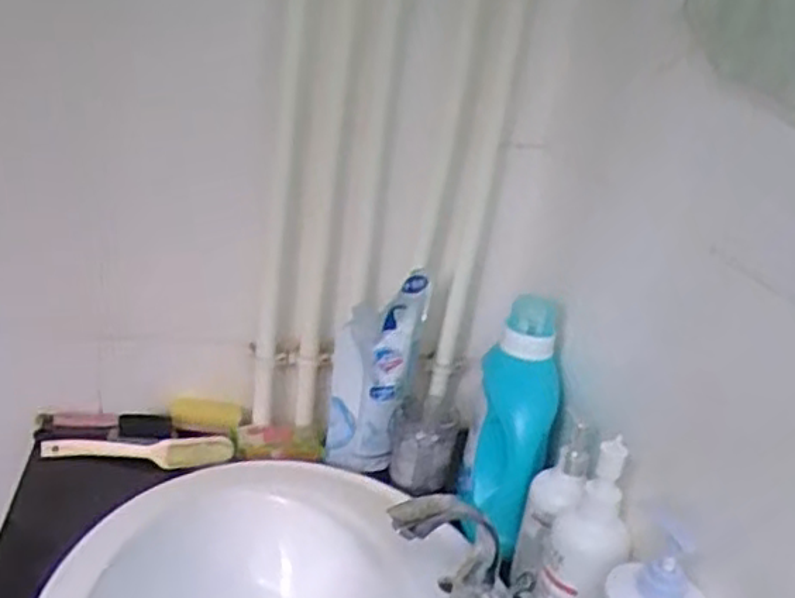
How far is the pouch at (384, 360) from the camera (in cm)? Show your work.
Opposite edges: (416, 270), (365, 474)
True size across the view ≈ 26.4 cm
Size in pixels = √((416 - 365)² + (474 - 270)²) = 210 px
Focal length ≈ 830 px
Distance from the camera = focal length × true size / size in pixels = 830 × 26.4 / 210 = 104.3 cm
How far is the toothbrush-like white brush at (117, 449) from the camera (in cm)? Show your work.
Opposite edges: (40, 456), (234, 452)
True size across the view ≈ 23.3 cm
Size in pixels = √((234 - 40)² + (456 - 452)²) = 194 px
Distance from the camera = focal length × true size / size in pixels = 830 × 23.3 / 194 = 99.7 cm
